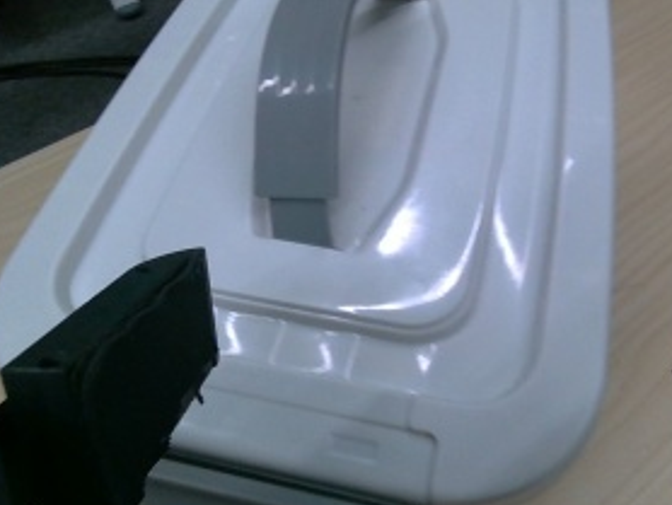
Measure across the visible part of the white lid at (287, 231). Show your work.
True size ≈ 18.0 cm
Endpoints: (30, 231), (610, 231)
Size in the image = 610 - 30 = 580 px
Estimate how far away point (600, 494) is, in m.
0.236
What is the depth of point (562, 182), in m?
0.168
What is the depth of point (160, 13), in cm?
146.9
